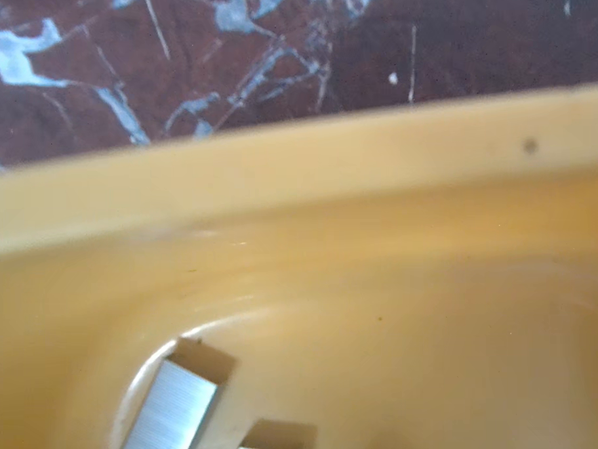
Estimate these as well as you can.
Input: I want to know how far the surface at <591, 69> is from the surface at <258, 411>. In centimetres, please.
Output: The direct distance between the surface at <591, 69> and the surface at <258, 411> works out to 10.3 centimetres.
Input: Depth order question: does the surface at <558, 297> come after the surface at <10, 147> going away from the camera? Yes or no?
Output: no
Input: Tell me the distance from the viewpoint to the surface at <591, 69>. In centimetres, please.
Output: From where the picture was taken, the surface at <591, 69> is about 9.3 centimetres away.
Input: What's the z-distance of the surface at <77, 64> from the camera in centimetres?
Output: The depth of the surface at <77, 64> is 10.8 centimetres.
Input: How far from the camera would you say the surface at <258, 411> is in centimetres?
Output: The surface at <258, 411> has a depth from the camera of 9.6 centimetres.
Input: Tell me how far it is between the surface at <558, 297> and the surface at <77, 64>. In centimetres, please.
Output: Taking depth into account, the surface at <558, 297> and the surface at <77, 64> are 11.3 centimetres apart.
